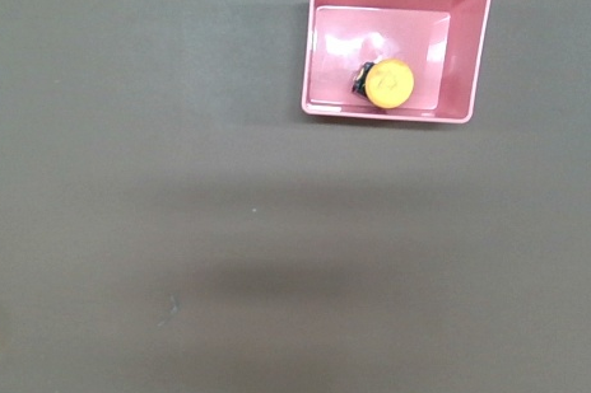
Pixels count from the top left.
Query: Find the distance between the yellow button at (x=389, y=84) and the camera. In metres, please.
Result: That's 0.402 m.
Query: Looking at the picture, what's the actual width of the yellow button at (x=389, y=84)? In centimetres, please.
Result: Probably around 3.9 cm.
